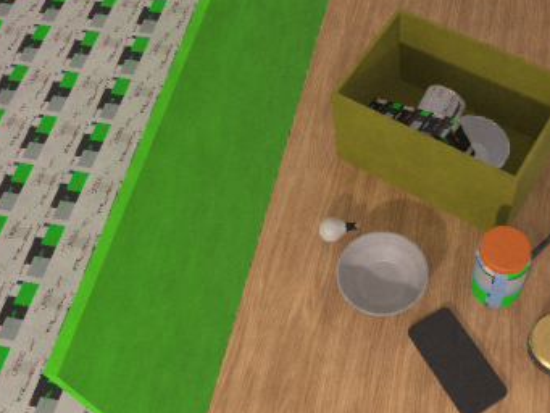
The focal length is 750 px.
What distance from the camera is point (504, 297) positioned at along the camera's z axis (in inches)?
40.86

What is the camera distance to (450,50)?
1157 millimetres

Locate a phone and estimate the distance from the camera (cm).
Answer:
(457, 363), 103.8 cm

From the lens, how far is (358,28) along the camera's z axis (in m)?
1.376

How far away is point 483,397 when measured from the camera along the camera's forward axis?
1.010 m

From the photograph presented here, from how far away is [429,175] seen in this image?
3.625 ft

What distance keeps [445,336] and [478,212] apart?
0.626ft

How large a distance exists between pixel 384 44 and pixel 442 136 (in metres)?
0.198

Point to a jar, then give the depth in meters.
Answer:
(500, 266), 0.971 meters

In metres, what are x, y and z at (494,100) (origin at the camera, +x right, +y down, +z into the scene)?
(0.358, -0.172, 1.188)

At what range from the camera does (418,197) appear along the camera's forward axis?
1.182 m

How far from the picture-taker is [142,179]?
3.796 ft

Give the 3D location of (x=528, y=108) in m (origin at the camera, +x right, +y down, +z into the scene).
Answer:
(0.402, -0.154, 1.152)

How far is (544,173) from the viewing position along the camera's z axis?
3.847 feet

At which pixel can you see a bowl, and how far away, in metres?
[383, 273], 1.124 metres

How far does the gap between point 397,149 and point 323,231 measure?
0.168 meters

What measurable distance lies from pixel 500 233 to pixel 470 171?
9.7cm
